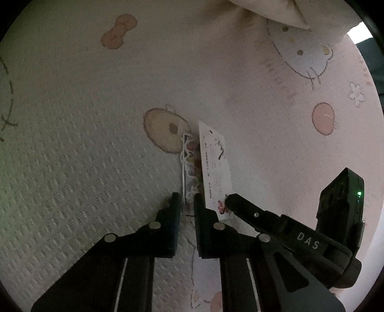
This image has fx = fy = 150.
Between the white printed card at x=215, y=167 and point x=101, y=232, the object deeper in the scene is the white printed card at x=215, y=167.
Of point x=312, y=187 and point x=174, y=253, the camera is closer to point x=174, y=253.
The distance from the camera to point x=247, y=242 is 6 cm.
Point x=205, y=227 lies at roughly 8 cm from the camera.
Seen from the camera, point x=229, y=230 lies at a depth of 7 cm.
